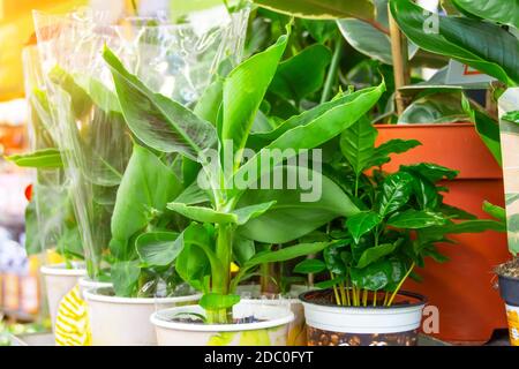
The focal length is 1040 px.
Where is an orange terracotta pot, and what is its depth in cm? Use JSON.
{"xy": [472, 250], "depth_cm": 109.2}
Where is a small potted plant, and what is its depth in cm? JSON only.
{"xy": [231, 201], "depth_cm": 97.0}
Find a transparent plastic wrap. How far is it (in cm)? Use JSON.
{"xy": [102, 112], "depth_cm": 111.6}
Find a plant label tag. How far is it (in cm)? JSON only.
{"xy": [465, 75], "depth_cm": 116.2}
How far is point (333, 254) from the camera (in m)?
0.99
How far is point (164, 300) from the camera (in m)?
1.06
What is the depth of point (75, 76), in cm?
112.5
